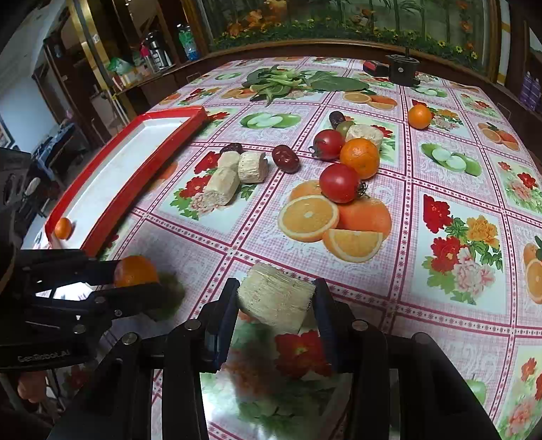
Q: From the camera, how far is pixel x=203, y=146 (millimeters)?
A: approximately 268 mm
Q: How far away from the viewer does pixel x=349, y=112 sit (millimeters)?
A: approximately 259 mm
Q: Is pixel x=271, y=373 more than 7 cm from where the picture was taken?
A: yes
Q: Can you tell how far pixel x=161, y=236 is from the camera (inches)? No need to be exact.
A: approximately 7 in
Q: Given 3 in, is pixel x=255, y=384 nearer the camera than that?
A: no
